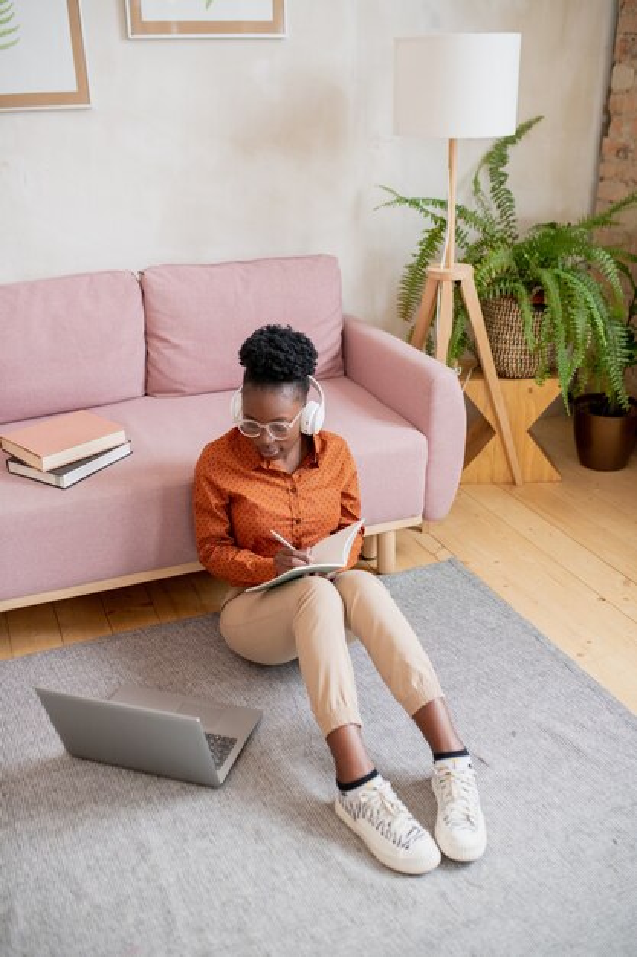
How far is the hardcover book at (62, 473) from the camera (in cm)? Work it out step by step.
Opposite edges: (6, 469), (131, 453)
Actual size ≈ 31.5 cm
Size in pixels = √((131 − 6)² + (469 − 453)²) = 126 px
Focal length ≈ 900 px
Distance = focal length × actual size ÷ size in pixels = 900 × 31.5 ÷ 126 = 225.0 cm
